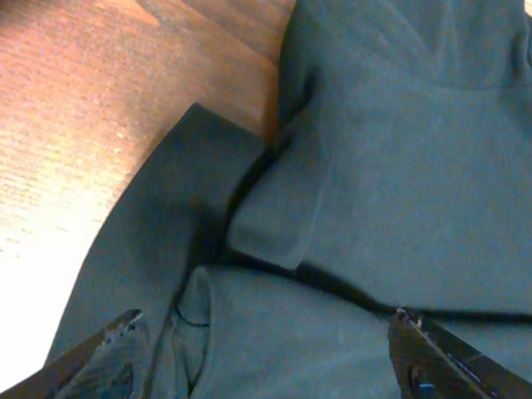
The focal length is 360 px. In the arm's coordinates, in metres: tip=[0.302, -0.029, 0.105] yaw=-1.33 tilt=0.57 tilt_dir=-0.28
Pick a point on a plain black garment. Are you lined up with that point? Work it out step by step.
Plain black garment: pixel (429, 203)
Spot straight below the gripper: (207, 265)
Error right in the picture ≈ 0.150 m
Error up in the picture ≈ 0.036 m
Picture right, in the arm's axes = (cos(yaw), sin(yaw)) = (cos(-1.33), sin(-1.33)) = (0.238, -0.971)
Picture up, in the arm's axes = (-sin(yaw), cos(yaw)) = (0.971, 0.238)
Move = error right × picture right + error up × picture up = 0.150 × (0.238, -0.971) + 0.036 × (0.971, 0.238) = (0.071, -0.137) m
Goal = tip + move = (0.302, -0.029) + (0.071, -0.137) = (0.373, -0.166) m
Length of the move = √(0.071² + (-0.137)²) = 0.154 m
Lined up (within 0.02 m)? 0.154 ≥ 0.02, so no
